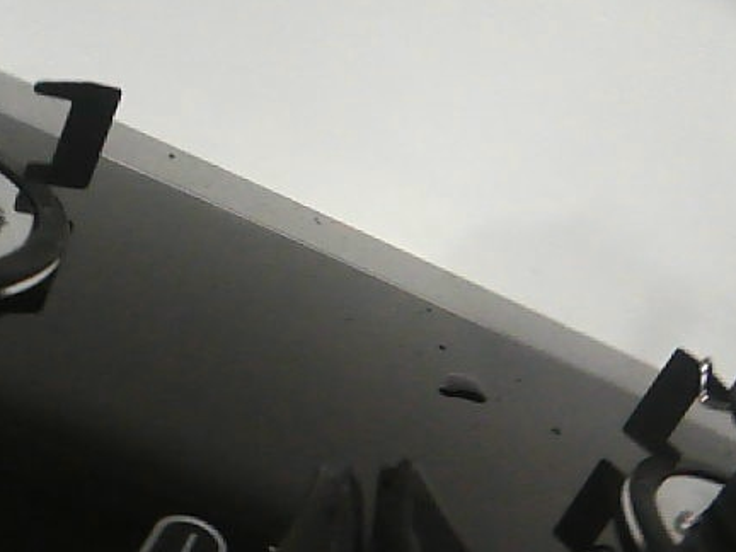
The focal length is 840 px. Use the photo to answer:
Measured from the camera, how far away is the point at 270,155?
1.843ft

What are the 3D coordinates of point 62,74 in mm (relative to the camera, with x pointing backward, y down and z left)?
(-546, -129, 196)

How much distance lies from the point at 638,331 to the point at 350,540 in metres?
0.547

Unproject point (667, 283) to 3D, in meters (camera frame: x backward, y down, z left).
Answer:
(-0.588, 0.005, -0.209)

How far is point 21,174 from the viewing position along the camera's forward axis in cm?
37.2

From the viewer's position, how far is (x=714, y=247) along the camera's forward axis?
1.900 feet

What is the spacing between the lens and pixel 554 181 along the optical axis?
56.5 centimetres

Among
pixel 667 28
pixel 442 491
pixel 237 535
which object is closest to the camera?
pixel 237 535

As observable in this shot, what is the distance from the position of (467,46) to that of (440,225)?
0.119 meters

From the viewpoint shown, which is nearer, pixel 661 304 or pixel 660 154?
pixel 660 154

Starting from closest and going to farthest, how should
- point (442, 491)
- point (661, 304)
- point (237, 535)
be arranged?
point (237, 535) < point (442, 491) < point (661, 304)

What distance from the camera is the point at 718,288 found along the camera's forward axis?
58.9 centimetres

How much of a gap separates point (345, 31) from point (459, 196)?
0.131 m

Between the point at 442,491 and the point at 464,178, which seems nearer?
the point at 442,491

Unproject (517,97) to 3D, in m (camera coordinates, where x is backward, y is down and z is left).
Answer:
(-0.547, -0.115, -0.097)

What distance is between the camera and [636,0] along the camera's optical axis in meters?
0.526

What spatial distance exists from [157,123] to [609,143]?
0.298 m

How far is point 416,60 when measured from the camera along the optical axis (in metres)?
0.540

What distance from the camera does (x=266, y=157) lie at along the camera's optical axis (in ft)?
1.845

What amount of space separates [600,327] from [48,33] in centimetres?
41.9

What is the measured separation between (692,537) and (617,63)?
1.016 feet

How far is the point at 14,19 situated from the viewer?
0.535 metres
